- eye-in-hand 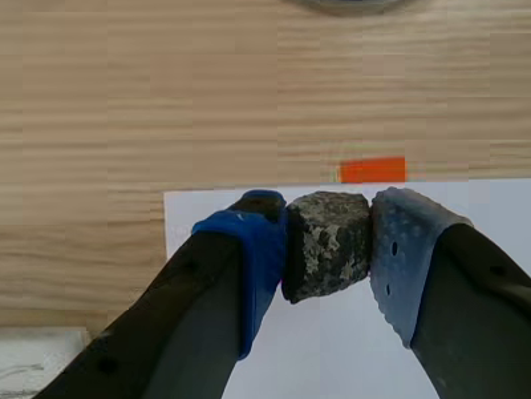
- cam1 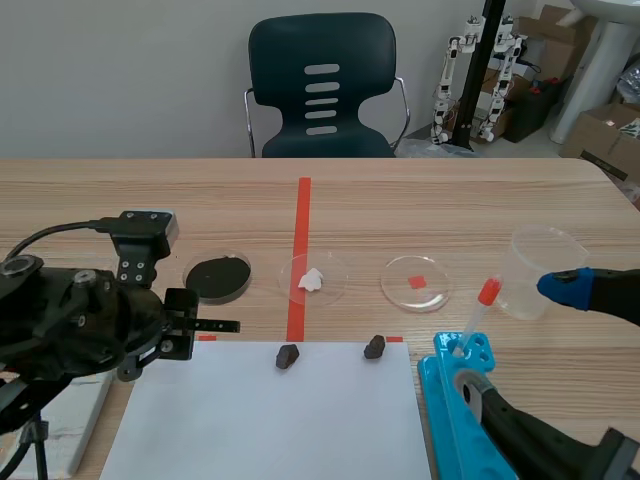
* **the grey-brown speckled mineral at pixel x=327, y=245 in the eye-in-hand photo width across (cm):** 2.4
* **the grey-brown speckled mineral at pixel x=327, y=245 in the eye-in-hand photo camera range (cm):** 13.8
